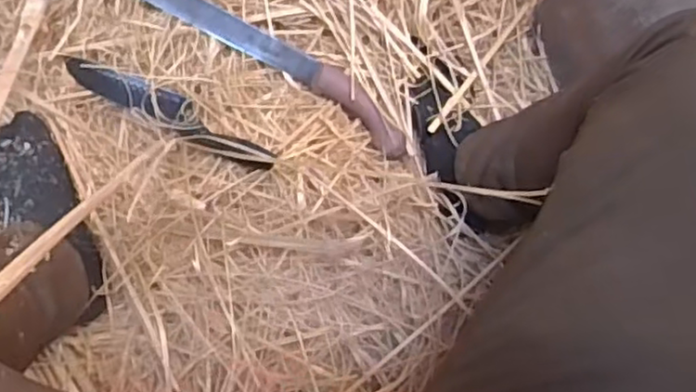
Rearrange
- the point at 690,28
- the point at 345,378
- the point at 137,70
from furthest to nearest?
the point at 137,70
the point at 345,378
the point at 690,28

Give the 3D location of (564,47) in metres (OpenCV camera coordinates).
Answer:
(0.254, -0.174, 0.792)

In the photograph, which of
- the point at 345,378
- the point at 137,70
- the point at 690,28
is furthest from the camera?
the point at 137,70

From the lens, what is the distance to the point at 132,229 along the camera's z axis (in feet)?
2.436

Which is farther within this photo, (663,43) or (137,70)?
(137,70)

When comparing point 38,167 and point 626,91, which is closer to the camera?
point 626,91

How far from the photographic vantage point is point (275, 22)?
0.788 metres

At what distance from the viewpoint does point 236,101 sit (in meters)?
0.789

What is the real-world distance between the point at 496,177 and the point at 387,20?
9.91 inches

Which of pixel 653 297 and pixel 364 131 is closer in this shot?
pixel 653 297

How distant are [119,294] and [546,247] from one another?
20.55 inches

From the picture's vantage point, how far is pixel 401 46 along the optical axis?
79.8cm

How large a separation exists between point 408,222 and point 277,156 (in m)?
0.173

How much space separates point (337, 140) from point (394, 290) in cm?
17.8

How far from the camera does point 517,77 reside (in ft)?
2.867

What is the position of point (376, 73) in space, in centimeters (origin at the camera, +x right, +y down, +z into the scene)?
(3.3, -14.4, 79.1)

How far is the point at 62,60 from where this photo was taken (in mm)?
810

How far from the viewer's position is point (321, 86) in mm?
772

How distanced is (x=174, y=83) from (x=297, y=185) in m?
0.199

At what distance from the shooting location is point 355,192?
76.0 cm

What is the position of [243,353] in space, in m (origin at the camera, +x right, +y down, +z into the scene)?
(-0.113, 0.169, 0.735)

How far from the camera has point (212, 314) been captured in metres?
0.757

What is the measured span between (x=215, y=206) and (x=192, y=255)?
6.0 centimetres
